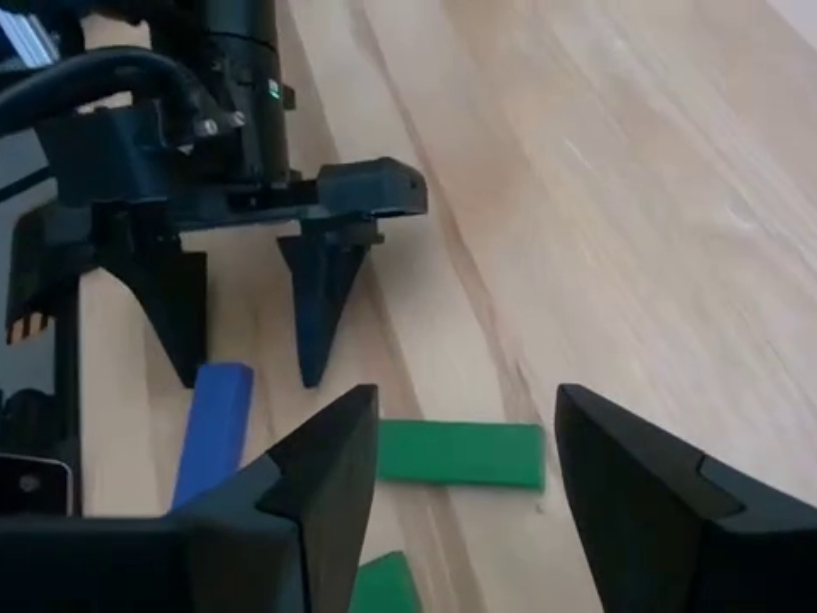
[request] Moving leftward in the image from the blue block seen at x=213, y=445, is the gripper heading away from or toward the green block seen at x=433, y=452?
[reply] Away from
[request] If a spotlight crossed the photo starting at the left edge, would it light the blue block seen at x=213, y=445 after or before lighting the centre?
[reply] Before
